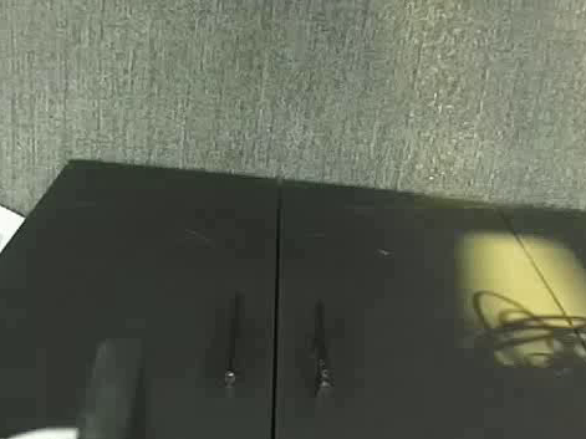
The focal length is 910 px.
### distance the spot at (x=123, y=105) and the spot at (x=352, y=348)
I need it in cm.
around 68.4cm

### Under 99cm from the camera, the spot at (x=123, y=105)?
no

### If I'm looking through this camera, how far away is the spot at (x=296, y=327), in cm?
around 88.2cm

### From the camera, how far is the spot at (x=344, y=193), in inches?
around 52.5in

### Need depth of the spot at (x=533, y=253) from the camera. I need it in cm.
around 115.6cm

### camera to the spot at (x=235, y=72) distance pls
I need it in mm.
around 1358mm

